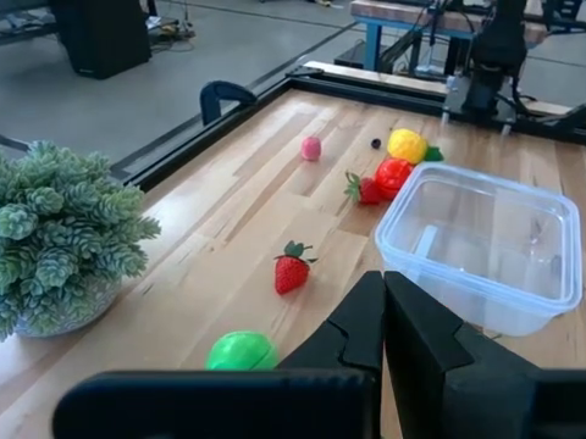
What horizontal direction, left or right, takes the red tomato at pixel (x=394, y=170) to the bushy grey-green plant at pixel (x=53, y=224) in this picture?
left
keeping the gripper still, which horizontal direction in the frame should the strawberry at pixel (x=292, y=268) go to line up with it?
right
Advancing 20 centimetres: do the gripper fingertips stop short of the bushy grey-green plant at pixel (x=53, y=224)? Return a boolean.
false
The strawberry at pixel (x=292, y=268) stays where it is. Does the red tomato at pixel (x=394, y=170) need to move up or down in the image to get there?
down
